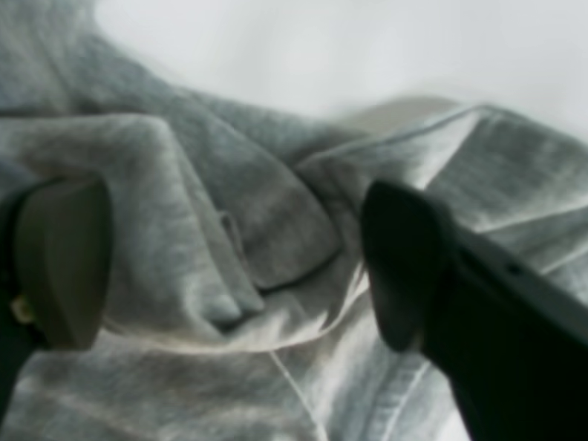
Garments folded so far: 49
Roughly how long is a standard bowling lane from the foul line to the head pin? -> It is about 18.3 metres, or 60 feet, long.
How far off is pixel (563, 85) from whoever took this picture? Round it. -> 6 inches
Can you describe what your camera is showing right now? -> Two dark gripper fingers are positioned over a crumpled piece of grey fabric, which looks like a garment, with a pale surface visible at the top.
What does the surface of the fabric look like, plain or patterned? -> The fabric is plain with a slightly mottled, heathered look.
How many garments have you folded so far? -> I have folded 49 garments so far.
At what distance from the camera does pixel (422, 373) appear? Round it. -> 5 inches
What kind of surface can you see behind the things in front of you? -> There is a plain white or very pale surface.
